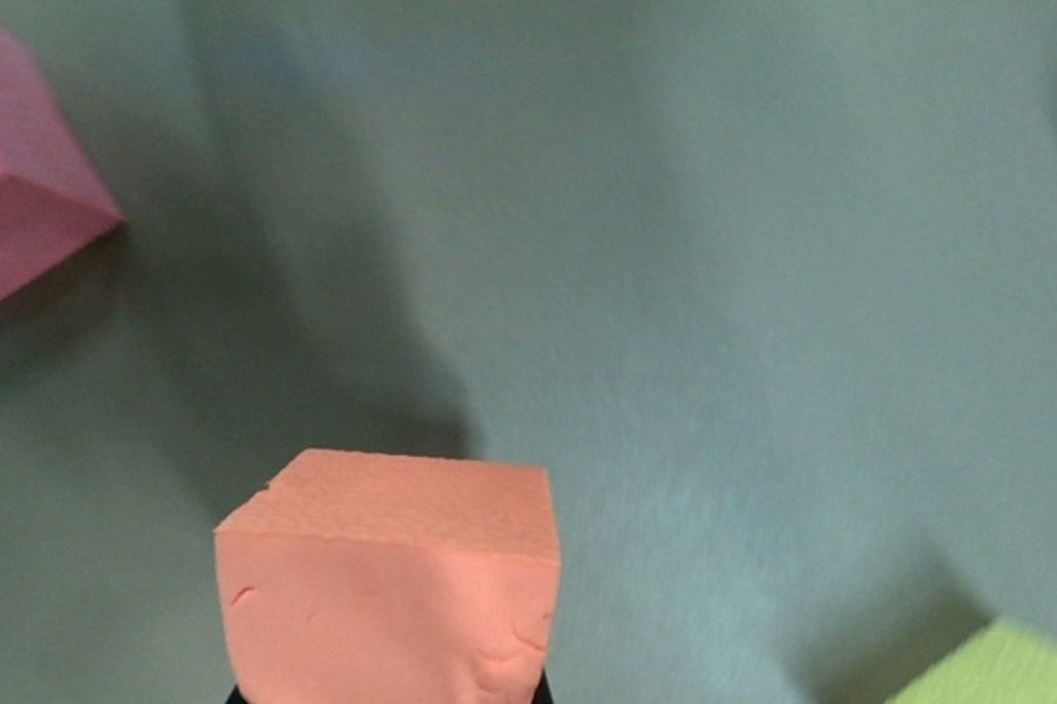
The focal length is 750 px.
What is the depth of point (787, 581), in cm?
22.4
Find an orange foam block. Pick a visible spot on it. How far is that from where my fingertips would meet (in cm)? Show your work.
Where the fingertips would meet: pixel (395, 697), depth: about 16.4 cm
Orange foam block: pixel (390, 581), depth: about 12.2 cm
Ahead = object depth - fingertip depth = 12.2 - 16.4 = -4.2 cm
Right of the fingertips: about 0.2 cm
Down from the fingertips: about -3.4 cm
Distance = sqrt(ahead^2 + right^2 + down^2) = sqrt((-4.2)^2 + 0.2^2 + (-3.4)^2) = 5.4 cm
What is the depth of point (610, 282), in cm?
21.9
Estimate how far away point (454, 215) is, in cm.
22.0
